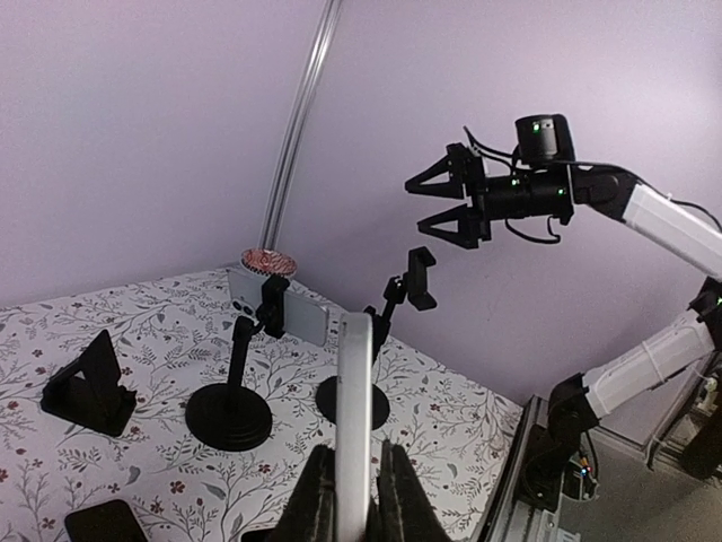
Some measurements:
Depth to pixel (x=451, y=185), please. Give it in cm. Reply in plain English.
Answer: From where the picture was taken, pixel (x=451, y=185) is about 43 cm away.
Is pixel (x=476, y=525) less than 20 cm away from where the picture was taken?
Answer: No.
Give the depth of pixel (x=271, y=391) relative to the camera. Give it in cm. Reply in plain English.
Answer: The camera is separated from pixel (x=271, y=391) by 53 cm.
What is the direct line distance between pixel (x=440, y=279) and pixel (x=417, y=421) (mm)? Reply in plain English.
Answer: From pixel (x=440, y=279) to pixel (x=417, y=421) it is 318 mm.
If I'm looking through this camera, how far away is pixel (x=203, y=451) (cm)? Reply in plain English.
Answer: The z-distance from the camera to pixel (x=203, y=451) is 38 cm.
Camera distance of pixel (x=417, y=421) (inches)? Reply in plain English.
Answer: The estimated depth of pixel (x=417, y=421) from the camera is 22 in.
